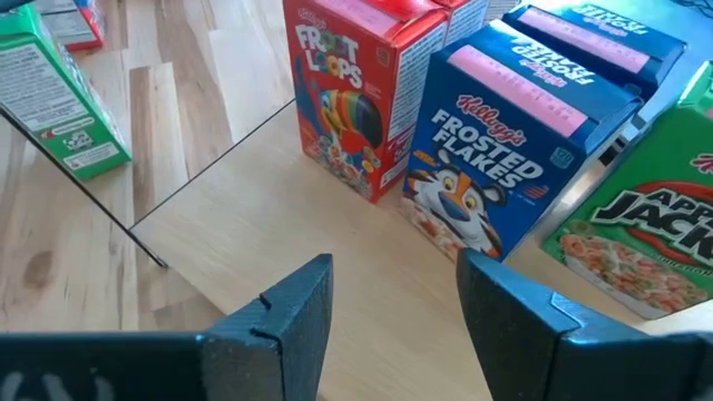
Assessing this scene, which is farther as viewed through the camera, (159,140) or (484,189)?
(159,140)

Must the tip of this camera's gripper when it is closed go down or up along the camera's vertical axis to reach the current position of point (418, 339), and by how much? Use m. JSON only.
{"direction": "down", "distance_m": 0.058}

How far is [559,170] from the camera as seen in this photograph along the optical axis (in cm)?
13.2

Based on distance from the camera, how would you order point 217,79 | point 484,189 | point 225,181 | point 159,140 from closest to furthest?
point 484,189
point 225,181
point 159,140
point 217,79

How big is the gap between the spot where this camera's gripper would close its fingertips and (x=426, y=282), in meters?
0.12

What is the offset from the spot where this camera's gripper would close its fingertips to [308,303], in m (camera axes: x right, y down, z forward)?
(-0.022, 0.002, -0.036)

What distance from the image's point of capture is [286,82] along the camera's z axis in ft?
1.27

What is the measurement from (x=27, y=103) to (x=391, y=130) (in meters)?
0.24

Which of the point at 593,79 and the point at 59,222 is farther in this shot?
the point at 59,222

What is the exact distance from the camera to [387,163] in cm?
21.8

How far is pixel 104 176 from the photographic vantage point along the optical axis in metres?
0.31

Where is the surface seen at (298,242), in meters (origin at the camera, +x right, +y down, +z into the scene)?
(-0.042, 0.026, 0.232)

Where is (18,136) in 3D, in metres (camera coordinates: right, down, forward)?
(-0.316, -0.060, 0.329)

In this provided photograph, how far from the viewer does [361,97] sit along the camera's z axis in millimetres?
186

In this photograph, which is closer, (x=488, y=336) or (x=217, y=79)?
(x=488, y=336)

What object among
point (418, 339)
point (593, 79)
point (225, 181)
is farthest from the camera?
point (225, 181)

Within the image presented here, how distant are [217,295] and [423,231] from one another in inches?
5.14

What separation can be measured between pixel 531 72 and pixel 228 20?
0.43m

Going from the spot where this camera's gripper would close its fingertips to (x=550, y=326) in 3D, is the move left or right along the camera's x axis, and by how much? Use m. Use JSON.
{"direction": "right", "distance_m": 0.021}

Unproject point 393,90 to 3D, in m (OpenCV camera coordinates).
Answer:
(0.014, -0.052, 0.170)

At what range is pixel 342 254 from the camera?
0.23 metres

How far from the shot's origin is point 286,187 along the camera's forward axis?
256 millimetres

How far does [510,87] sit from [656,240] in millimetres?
113

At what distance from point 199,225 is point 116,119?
7.70 inches

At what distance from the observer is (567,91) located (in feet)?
0.43

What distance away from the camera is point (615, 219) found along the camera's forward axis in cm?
18.2
